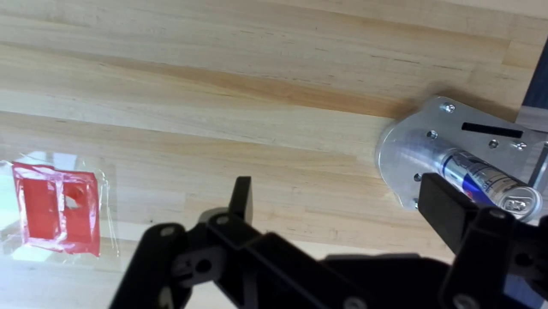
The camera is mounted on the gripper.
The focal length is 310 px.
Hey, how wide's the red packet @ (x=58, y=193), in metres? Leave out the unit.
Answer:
0.125
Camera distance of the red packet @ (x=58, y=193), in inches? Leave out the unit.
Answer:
19.7
